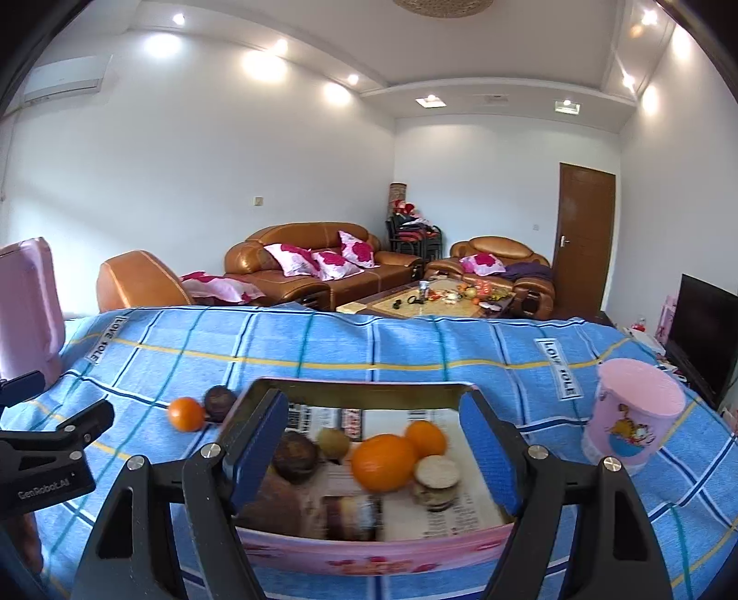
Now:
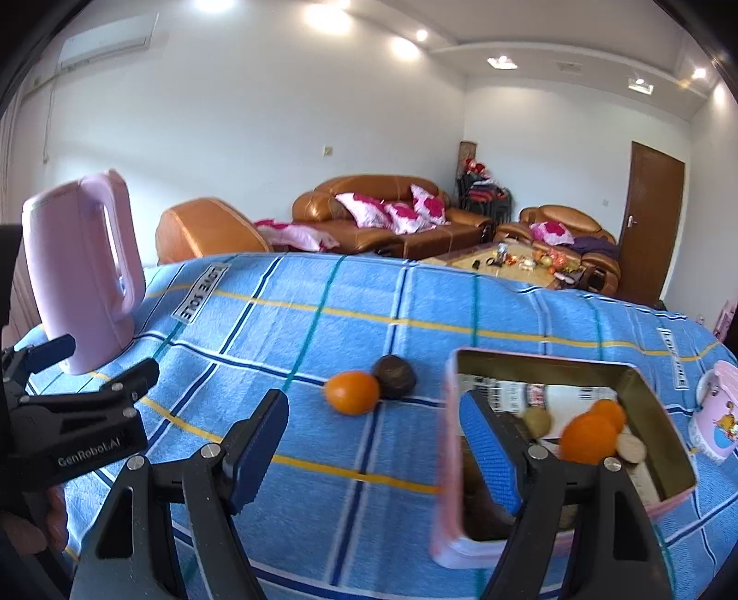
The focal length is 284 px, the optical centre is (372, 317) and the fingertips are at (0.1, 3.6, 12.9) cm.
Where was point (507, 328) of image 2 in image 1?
[333, 360]
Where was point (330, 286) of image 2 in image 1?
[192, 332]
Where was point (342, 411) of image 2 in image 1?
[177, 428]
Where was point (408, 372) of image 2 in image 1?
[230, 400]
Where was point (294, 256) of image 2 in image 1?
[175, 309]
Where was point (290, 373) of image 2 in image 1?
[153, 401]
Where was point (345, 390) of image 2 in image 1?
[178, 412]
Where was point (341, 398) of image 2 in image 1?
[176, 419]
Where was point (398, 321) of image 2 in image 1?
[236, 359]
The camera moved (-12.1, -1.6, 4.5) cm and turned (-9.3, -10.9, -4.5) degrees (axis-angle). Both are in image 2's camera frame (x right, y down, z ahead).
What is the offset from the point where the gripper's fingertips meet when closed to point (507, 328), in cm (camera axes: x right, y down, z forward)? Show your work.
Match in image 1: (333, 360)
Lens distortion: too large to triangulate
Depth ≈ 26.3 cm
Right of the camera ≈ 13.6 cm
Down from the camera ≈ 1.1 cm
Offset = (right, down, depth) − fingertips = (13.6, 1.1, 26.3) − (0.1, 3.6, 12.9) = (13.5, -2.5, 13.4) cm
Would the fingertips close on that exact spot? no
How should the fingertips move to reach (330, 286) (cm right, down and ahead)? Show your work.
Match in image 1: (192, 332)
Lens distortion: too large to triangulate
Depth ≈ 30.0 cm
Right of the camera = (x − centre x) × depth ÷ focal length = (330 − 372) × 30.0 ÷ 284 = -4.4 cm
Down from the camera = (y − centre y) × depth ÷ focal length = (286 − 317) × 30.0 ÷ 284 = -3.3 cm
Offset = (right, down, depth) − fingertips = (-4.4, -3.3, 30.0) − (0.1, 3.6, 12.9) = (-4.5, -6.9, 17.1) cm
Would the fingertips close on that exact spot? no
